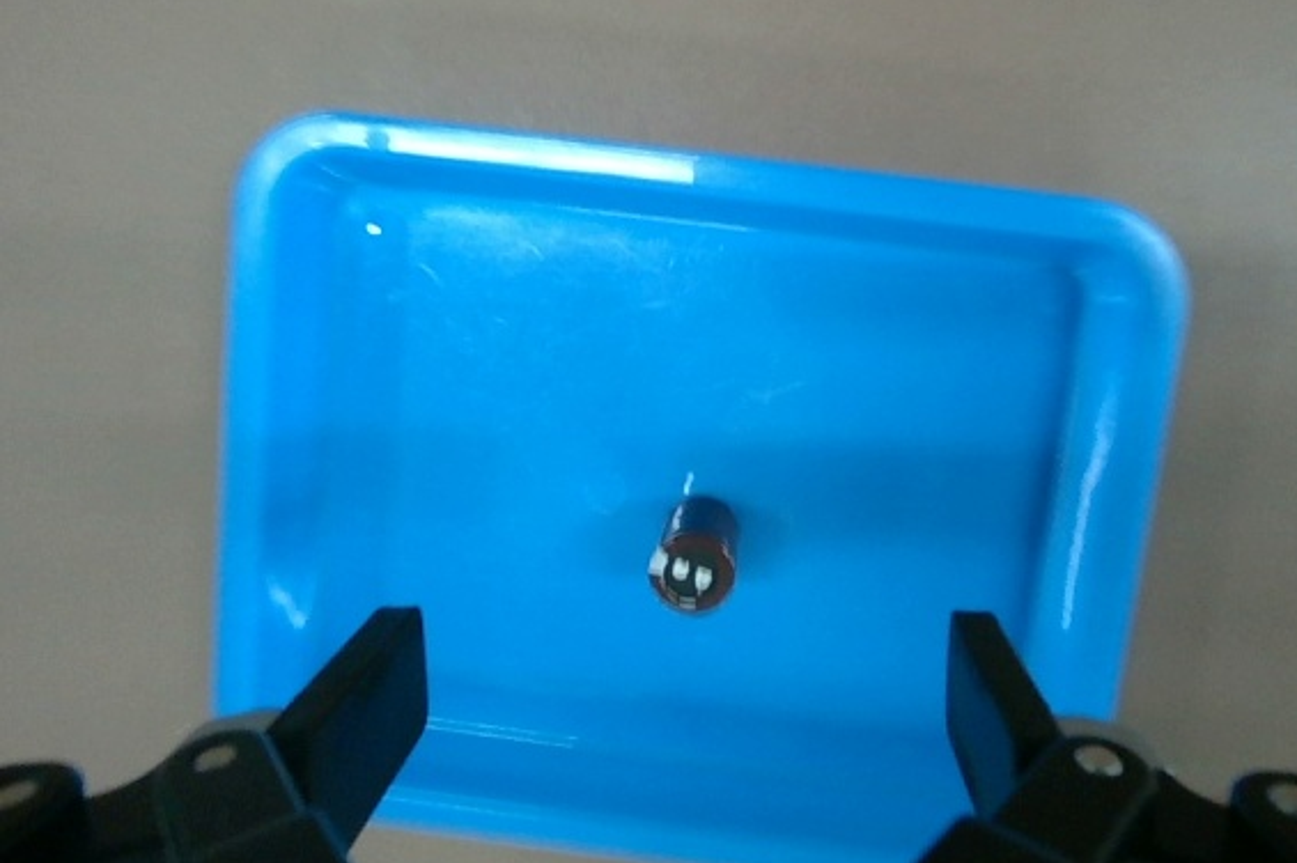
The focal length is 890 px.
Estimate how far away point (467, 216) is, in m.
0.334
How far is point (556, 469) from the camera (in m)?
0.346
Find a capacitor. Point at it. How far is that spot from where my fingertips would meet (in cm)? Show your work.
Where the fingertips would meet: at (686, 663), depth ≈ 16.4 cm
Capacitor: at (692, 568), depth ≈ 30.5 cm
Ahead = object depth − fingertip depth = 30.5 − 16.4 = 14.1 cm
Right of the fingertips ≈ -0.7 cm
Down from the fingertips ≈ 2.0 cm
Distance = √(ahead² + right² + down²) = √(14.1² + (-0.7)² + 2.0²) = 14.3 cm
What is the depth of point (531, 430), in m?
0.345
